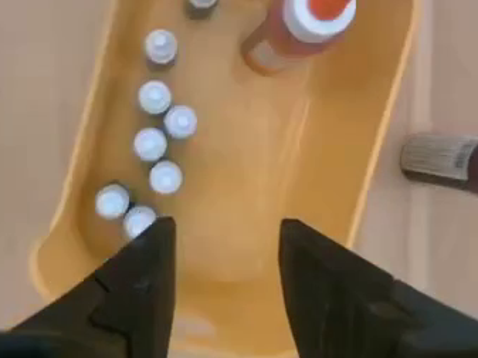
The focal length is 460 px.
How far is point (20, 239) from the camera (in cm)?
28.6
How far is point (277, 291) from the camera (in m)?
0.267
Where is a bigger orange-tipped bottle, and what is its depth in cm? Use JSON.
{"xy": [309, 16], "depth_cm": 18.9}
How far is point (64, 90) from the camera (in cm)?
28.1
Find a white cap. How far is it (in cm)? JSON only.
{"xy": [165, 178], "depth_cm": 25.2}
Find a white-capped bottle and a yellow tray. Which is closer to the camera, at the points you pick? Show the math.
White-capped bottle: at (155, 100), depth ≈ 24.4 cm
Yellow tray: at (278, 156), depth ≈ 29.0 cm
Comparison: 24.4 < 29.0
Answer: white-capped bottle
